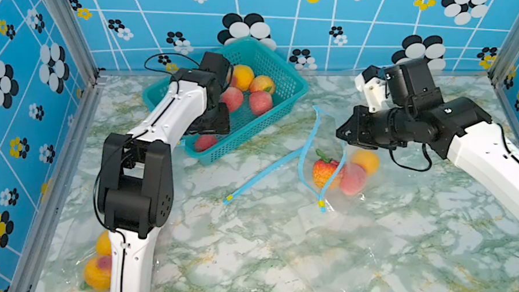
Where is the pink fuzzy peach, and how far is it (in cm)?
(354, 179), 87.9 cm
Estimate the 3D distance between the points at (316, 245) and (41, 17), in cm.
83.7
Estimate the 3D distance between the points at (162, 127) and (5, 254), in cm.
55.4
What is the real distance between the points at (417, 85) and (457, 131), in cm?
10.1
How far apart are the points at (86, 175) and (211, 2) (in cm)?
53.1
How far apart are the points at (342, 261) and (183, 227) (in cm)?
34.9
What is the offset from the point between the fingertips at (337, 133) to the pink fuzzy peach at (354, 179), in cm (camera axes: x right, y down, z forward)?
4.6, 9.7, 5.8
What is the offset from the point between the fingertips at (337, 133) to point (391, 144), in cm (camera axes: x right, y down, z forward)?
7.3, 1.3, -11.2
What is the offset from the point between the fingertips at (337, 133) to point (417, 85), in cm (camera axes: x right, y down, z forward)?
8.9, -8.2, -18.9
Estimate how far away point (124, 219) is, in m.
0.60
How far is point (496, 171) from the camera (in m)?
0.52
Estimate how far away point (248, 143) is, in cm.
108.1
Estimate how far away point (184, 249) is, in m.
0.91
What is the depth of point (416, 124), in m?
0.60
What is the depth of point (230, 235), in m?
0.92
